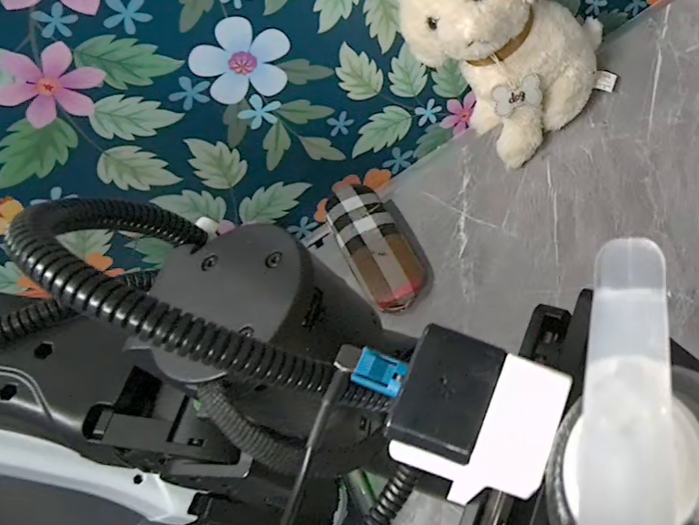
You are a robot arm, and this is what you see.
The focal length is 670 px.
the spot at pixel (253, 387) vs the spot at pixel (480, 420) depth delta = 0.062 metres.
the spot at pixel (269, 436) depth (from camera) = 0.277 metres.
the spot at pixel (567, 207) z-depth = 0.680 metres.
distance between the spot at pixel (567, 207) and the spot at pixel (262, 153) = 0.334 metres.
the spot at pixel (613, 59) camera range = 0.745 metres.
